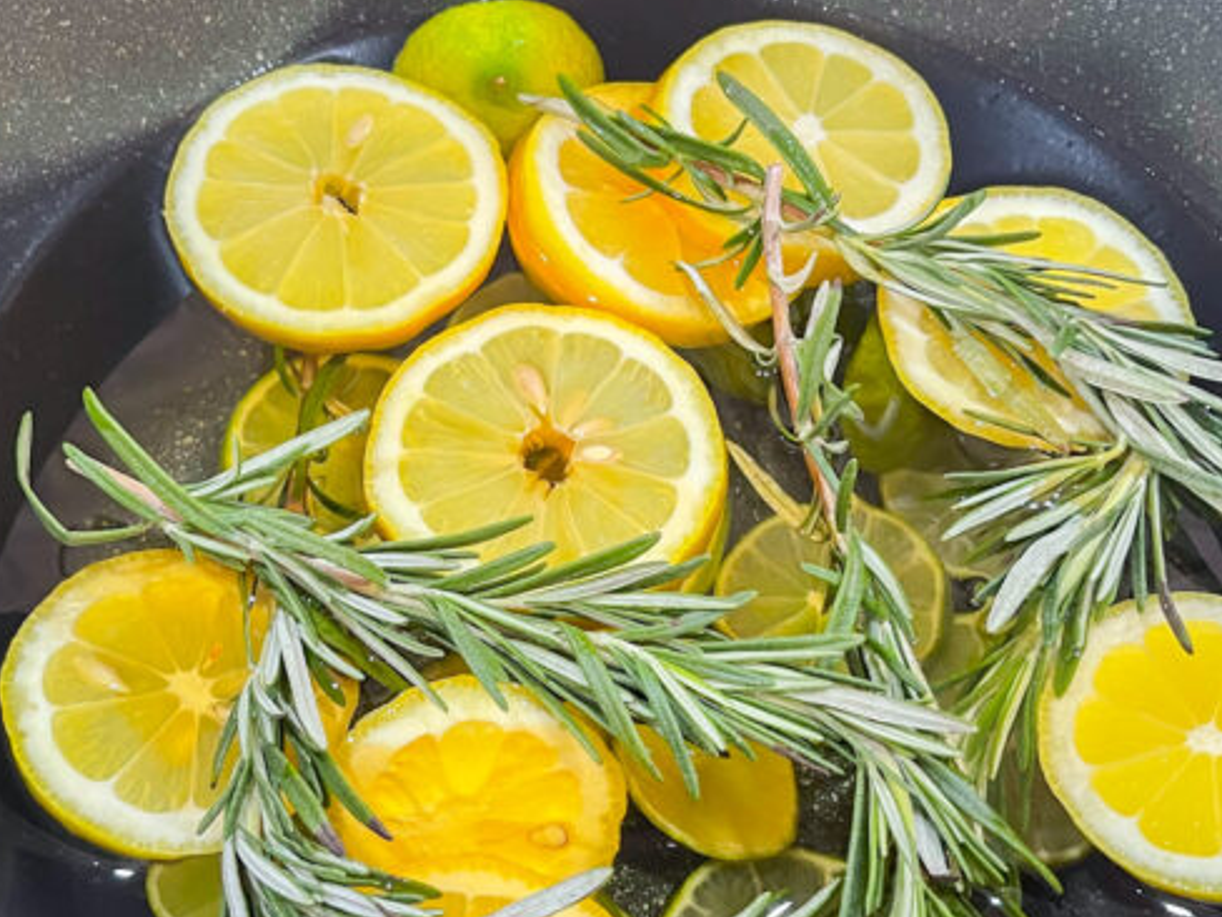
sensor-to-lime slice located at 807,597 distance - 410mm
the lime slice located at 807,597 longest dimension - 39mm
